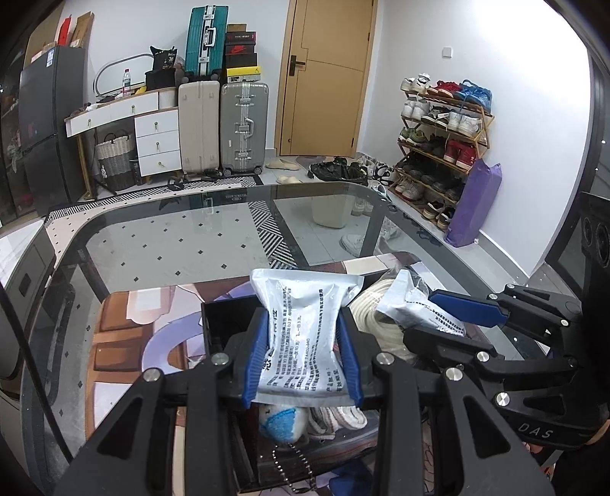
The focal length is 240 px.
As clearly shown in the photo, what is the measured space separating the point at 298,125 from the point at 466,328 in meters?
2.28

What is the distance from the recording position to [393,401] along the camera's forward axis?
57mm

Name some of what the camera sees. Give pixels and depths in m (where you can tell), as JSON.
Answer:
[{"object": "white printed pouch", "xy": [301, 328], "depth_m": 0.116}, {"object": "shoe rack", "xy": [442, 141], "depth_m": 1.253}, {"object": "glass table", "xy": [172, 236]}, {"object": "printed anime mat", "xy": [126, 343], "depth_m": 0.168}, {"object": "open black box", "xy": [221, 324], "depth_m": 0.149}, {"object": "white rope coil", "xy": [372, 316]}]

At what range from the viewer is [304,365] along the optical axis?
0.10 meters

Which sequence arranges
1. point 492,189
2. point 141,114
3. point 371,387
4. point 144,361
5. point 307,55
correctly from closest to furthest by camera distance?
1. point 371,387
2. point 144,361
3. point 492,189
4. point 141,114
5. point 307,55

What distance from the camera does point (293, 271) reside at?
13.4cm

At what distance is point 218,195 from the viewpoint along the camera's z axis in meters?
0.47

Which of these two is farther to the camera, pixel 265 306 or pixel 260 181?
pixel 260 181

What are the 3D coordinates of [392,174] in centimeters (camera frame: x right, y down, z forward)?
(74.2, -65.5, 178.1)

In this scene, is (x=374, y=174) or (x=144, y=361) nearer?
(x=144, y=361)

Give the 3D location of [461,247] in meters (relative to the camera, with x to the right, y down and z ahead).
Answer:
(0.984, -0.036, 1.225)

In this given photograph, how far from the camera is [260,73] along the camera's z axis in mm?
1336

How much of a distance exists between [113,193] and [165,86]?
94.6cm

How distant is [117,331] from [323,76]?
2.43m

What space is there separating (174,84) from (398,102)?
189.4 centimetres

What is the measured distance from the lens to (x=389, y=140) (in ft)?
6.42

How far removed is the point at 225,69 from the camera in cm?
124.0

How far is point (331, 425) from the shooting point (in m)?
0.10
